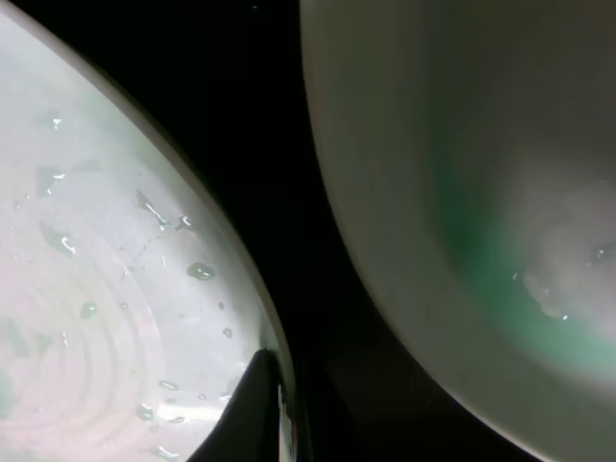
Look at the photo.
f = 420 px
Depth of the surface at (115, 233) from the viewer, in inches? roughly 3.5 inches
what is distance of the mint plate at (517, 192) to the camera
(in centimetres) roughly 8.2 centimetres
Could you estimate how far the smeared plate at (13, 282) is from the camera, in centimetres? roughly 9.7 centimetres
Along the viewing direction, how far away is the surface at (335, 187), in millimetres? roughly 83 millimetres
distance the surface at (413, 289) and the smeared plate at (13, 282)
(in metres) roughly 0.094 metres
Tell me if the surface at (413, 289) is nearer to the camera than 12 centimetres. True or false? true
